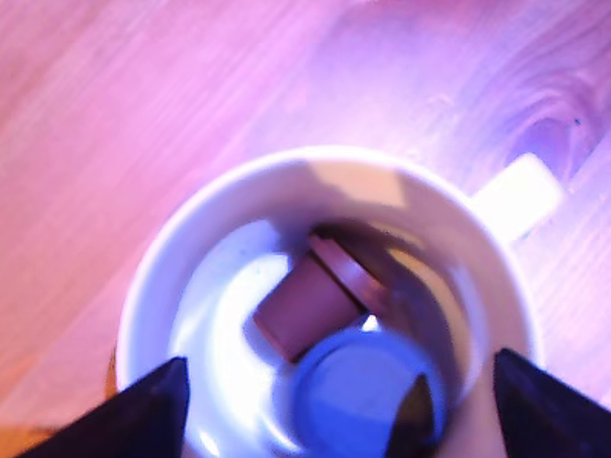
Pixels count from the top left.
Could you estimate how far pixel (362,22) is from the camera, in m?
It's 0.229 m away.
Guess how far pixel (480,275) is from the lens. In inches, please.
5.8 in.
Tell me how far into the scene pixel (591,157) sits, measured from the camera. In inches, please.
8.8 in.
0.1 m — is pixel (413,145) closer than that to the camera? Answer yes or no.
no
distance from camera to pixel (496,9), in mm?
About 231 mm from the camera.
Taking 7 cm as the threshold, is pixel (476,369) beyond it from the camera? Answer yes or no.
yes
